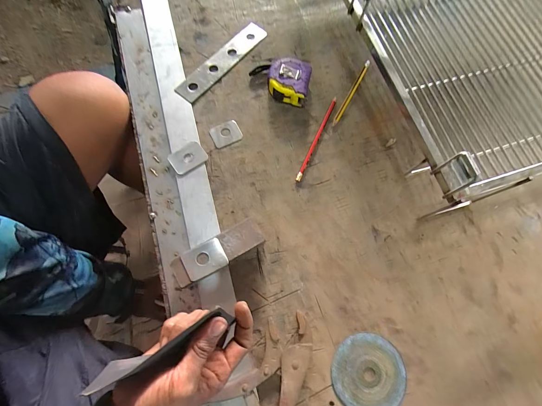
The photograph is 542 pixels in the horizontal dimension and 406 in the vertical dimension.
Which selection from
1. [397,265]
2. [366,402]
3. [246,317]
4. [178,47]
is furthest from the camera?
[178,47]

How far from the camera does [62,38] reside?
1.440 metres

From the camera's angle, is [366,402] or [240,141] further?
[240,141]

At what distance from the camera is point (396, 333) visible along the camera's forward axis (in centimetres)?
36.6

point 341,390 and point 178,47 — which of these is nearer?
point 341,390

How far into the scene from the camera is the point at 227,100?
18.05 inches

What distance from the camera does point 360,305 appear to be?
375mm

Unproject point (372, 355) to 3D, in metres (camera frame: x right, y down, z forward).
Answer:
(0.132, 0.199, 0.352)

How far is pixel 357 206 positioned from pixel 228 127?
24.1cm

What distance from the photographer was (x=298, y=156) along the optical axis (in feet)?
1.427

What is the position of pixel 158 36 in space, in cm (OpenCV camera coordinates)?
(-20.7, -30.6, 49.7)

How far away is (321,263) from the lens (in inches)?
15.34

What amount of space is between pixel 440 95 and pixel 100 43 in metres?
1.730

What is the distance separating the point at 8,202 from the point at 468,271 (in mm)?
657

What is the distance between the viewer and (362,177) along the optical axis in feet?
1.412

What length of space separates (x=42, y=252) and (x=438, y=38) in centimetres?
65.1

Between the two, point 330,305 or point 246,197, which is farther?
point 246,197

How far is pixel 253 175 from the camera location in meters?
0.423

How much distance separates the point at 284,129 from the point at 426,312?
343 millimetres

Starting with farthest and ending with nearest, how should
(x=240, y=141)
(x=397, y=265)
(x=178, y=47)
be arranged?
1. (x=178, y=47)
2. (x=240, y=141)
3. (x=397, y=265)

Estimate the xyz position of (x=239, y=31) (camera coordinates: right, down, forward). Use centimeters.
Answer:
(-5.8, -31.1, 49.1)

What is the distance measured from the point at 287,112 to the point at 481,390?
474 millimetres

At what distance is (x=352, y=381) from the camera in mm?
344
